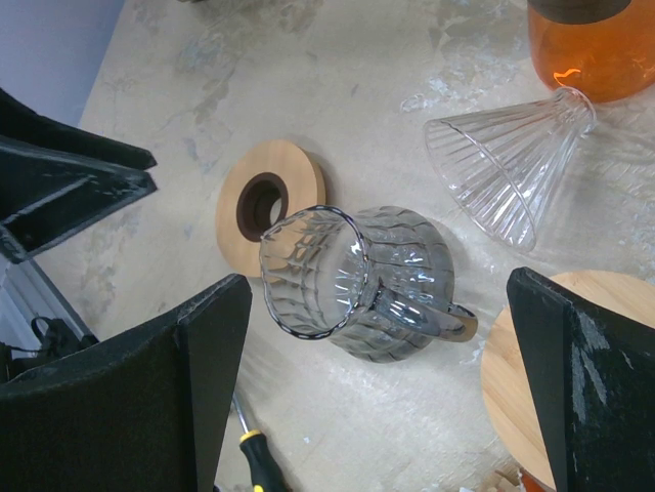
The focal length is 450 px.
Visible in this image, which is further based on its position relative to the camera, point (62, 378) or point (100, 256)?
point (100, 256)

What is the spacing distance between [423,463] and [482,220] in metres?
0.168

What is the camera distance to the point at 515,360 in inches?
9.49

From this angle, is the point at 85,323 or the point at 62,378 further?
the point at 85,323

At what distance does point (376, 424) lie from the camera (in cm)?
31.6

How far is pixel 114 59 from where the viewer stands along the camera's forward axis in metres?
0.676

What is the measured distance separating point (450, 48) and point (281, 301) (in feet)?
0.759

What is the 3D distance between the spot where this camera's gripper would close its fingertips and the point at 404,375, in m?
0.179

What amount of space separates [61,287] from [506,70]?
62.3 cm

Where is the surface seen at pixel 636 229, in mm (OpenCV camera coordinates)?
(178, -10, 237)

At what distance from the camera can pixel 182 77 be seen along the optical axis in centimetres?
55.7

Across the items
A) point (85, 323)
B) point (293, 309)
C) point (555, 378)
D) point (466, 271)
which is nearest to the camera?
point (555, 378)

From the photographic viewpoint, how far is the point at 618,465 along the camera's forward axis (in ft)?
0.244

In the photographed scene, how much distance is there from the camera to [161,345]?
98mm

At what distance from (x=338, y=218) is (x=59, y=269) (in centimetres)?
55.5

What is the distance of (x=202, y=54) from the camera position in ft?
1.776

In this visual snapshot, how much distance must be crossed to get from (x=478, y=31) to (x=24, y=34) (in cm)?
59.8

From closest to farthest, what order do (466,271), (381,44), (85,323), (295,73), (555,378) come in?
(555,378), (466,271), (381,44), (295,73), (85,323)

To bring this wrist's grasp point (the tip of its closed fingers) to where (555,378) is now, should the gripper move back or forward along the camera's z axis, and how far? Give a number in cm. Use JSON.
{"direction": "back", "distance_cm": 4.4}

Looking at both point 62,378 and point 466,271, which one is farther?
point 466,271

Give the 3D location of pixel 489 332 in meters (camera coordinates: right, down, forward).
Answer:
(0.096, 0.051, 0.253)

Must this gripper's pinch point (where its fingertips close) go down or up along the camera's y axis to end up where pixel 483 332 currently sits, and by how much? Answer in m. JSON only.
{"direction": "down", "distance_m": 0.028}

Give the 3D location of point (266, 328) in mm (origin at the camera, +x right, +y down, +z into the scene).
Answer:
(-52, 72, 398)

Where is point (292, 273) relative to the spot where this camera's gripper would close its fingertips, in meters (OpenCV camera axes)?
(-0.036, -0.011, 0.134)

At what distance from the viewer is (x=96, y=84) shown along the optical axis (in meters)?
0.694

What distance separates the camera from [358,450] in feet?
1.054

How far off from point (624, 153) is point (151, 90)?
1.792 feet
